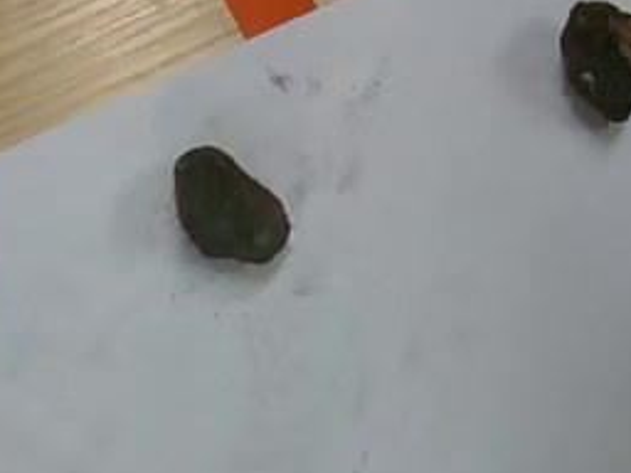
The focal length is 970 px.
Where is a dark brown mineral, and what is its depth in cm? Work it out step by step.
Position in the image: (235, 220)
Edge pixels: (175, 169), (275, 257)
Size in pixels = √((275 − 175)² + (257 − 169)²) = 133 px
Real size ≈ 2.9 cm
Distance from the camera = focal length × real size ÷ size in pixels = 970 × 2.9 ÷ 133 = 21.2 cm
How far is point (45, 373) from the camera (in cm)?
21.1
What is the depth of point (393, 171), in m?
0.23
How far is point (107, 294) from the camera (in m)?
0.22
